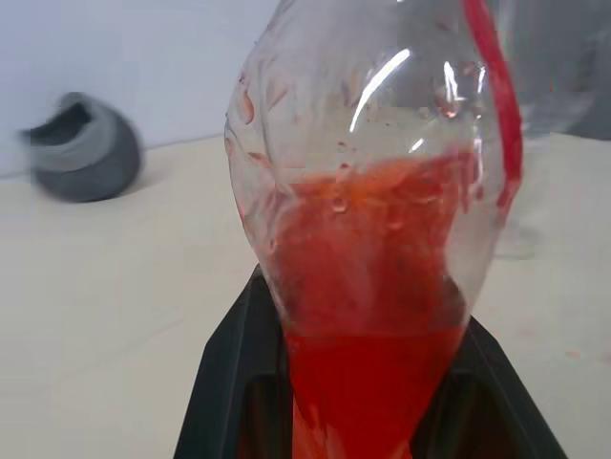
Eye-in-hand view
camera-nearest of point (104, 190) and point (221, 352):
point (221, 352)
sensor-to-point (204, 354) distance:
6.4 centimeters
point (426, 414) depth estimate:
6.4 centimeters
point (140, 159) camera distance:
40.5 centimeters
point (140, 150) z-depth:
40.4 centimeters
